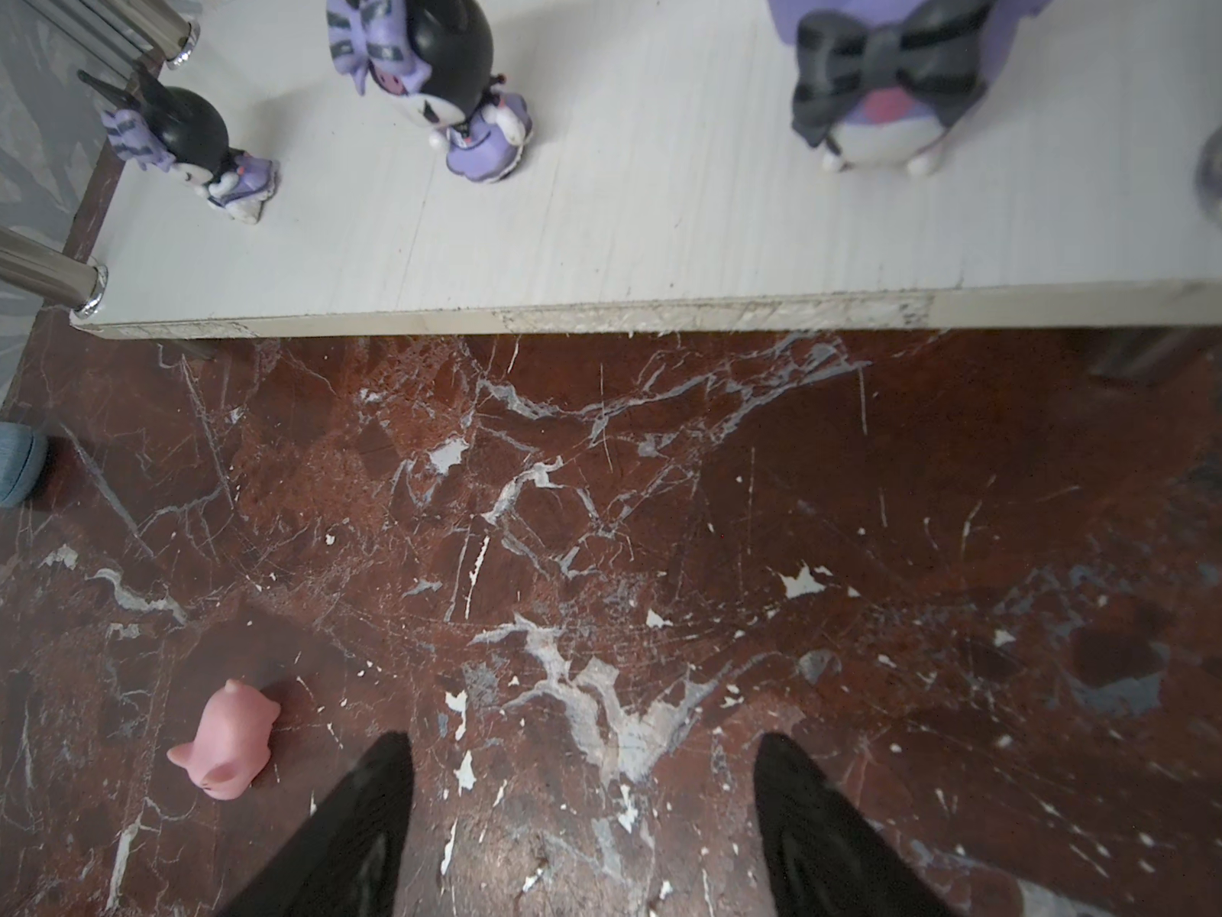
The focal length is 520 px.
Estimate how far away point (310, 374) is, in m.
0.30
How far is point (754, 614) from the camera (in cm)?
17.0
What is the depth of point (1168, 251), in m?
0.10
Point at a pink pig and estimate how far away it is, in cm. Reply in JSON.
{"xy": [226, 753], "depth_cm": 22.8}
